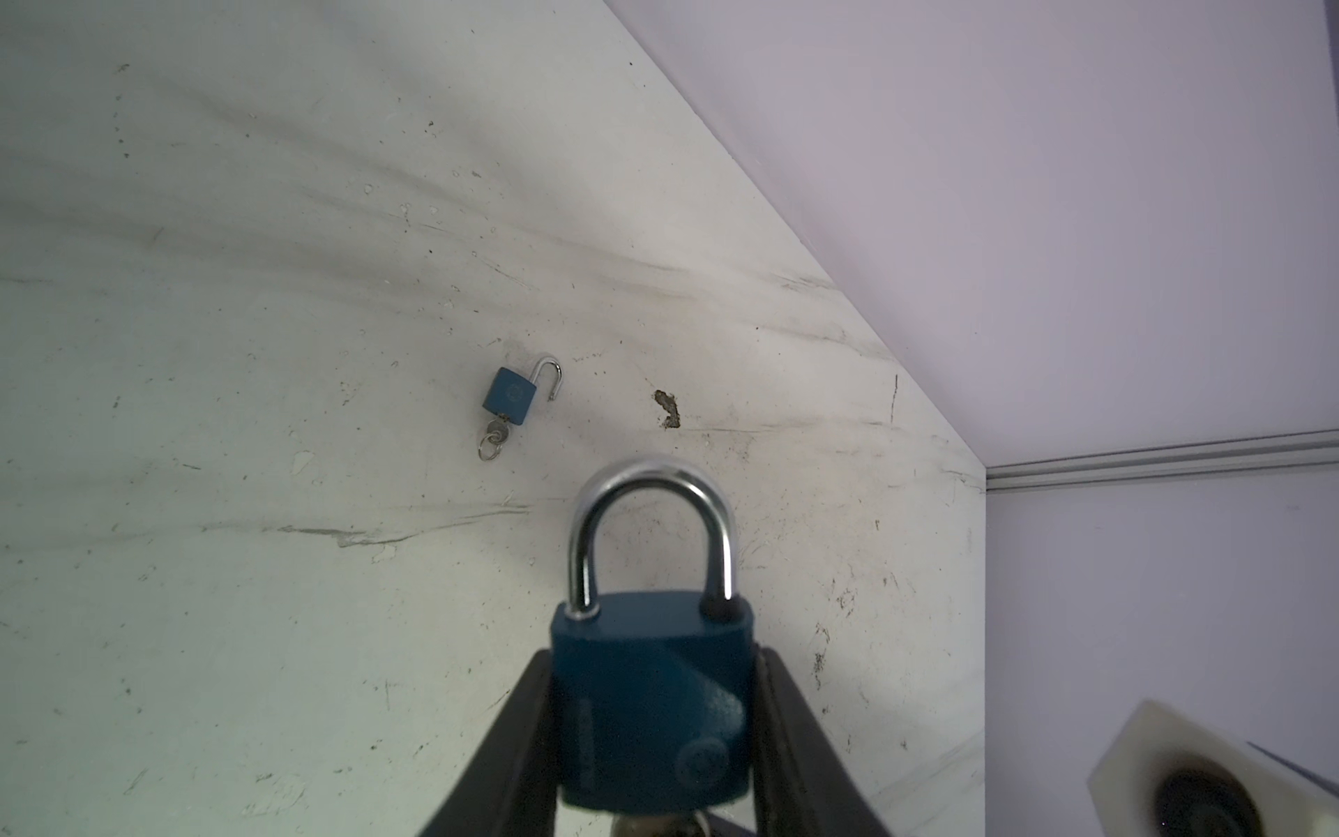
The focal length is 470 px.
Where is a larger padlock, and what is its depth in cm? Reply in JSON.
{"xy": [653, 652], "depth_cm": 8.1}
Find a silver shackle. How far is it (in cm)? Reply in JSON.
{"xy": [648, 472], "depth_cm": 8.7}
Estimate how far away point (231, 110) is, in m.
0.23
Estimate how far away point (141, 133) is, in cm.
20.8
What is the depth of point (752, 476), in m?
0.41
